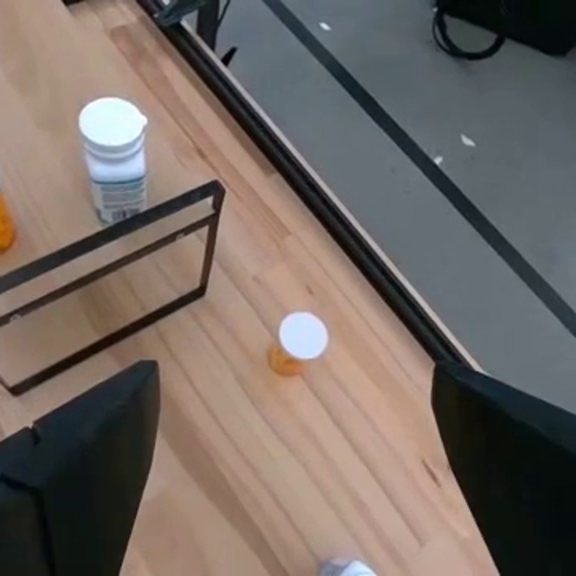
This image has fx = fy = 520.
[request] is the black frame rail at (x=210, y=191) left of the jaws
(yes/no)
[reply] Yes
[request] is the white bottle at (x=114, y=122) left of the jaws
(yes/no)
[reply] Yes
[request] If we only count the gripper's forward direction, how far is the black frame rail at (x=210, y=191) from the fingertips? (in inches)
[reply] 10.9in
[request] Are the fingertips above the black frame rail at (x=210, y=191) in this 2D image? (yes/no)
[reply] No
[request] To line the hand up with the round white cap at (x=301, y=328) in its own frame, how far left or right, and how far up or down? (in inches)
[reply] Right: 1.2in and down: 5.5in
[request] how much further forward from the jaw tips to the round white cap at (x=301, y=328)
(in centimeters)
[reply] 32.9cm
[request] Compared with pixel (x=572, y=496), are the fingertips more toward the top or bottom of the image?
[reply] Top
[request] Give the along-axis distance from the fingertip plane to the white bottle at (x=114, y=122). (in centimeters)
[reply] 24.0cm
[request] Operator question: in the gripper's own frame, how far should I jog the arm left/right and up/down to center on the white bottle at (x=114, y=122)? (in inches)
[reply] Left: 3.8in and up: 1.6in
